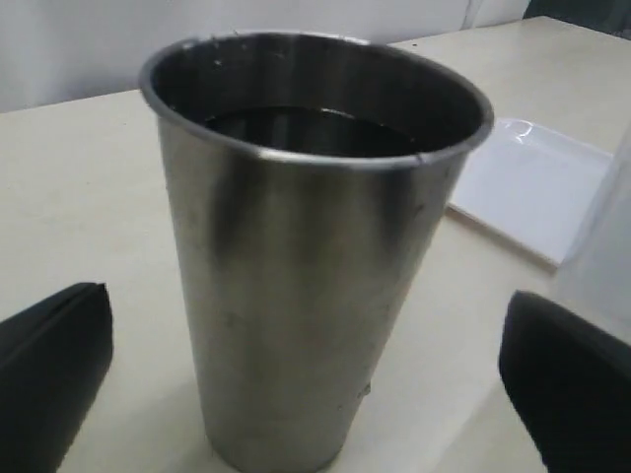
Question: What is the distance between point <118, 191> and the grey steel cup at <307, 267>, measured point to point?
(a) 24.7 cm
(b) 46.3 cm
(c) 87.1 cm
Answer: a

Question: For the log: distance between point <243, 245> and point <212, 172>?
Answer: 1.9 cm

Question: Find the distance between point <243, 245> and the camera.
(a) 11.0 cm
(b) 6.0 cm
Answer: a

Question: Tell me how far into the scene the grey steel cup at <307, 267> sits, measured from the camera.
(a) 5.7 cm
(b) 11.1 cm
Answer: b

